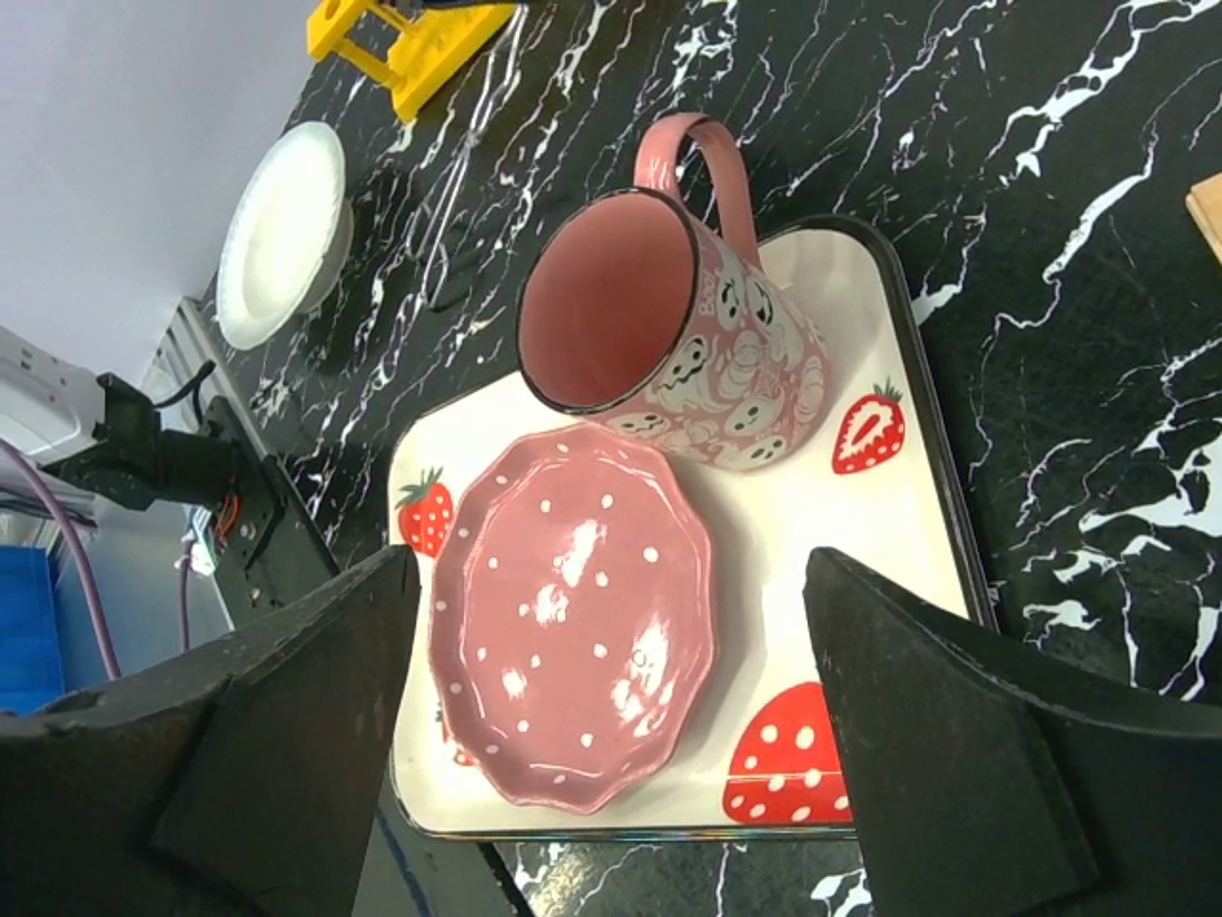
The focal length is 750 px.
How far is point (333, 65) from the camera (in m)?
0.742
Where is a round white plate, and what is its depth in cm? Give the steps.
Location: (283, 230)
Endpoints: (241, 350), (335, 131)
Size in the image = √((335 − 241)² + (350 − 131)²) = 238 px
Real size ≈ 20.2 cm
Distance = focal length × real size / size in the image = 750 × 20.2 / 238 = 63.7 cm
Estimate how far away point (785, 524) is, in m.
0.339
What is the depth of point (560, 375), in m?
0.282
